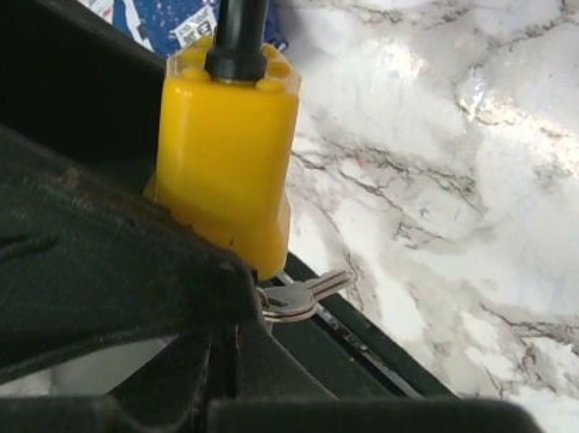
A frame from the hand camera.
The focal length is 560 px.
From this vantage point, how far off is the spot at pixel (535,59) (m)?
0.254 m
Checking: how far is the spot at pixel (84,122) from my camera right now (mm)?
134 mm
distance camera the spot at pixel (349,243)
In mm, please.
354 mm
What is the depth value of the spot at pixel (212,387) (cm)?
8.4 cm
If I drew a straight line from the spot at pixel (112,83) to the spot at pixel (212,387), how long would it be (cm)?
8.0 cm
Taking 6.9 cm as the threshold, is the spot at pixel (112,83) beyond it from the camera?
Yes
